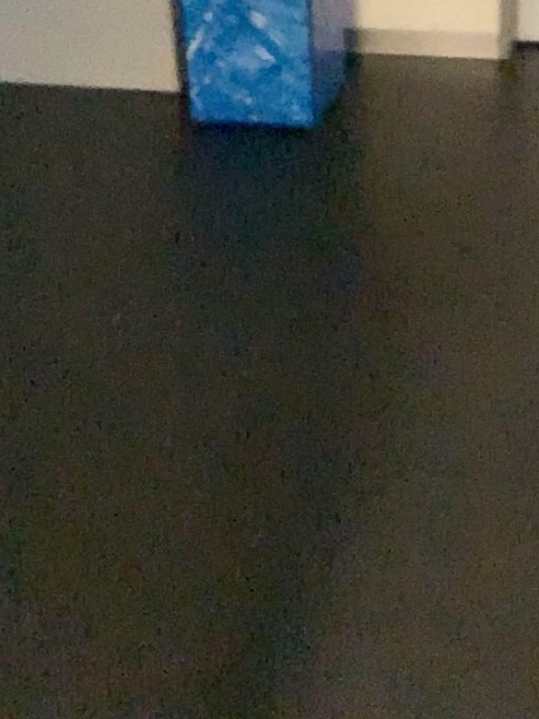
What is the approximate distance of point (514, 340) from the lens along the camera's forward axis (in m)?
2.96

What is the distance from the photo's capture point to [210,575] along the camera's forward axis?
2.39m

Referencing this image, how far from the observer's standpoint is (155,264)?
11.0 ft

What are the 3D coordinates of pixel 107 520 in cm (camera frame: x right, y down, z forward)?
(-26, 26, 253)

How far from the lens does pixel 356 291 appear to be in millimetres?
3180

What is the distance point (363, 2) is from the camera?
173 inches

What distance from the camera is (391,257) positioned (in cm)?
331

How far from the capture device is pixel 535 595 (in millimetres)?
2301

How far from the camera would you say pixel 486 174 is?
365 centimetres

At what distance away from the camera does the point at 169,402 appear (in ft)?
9.34
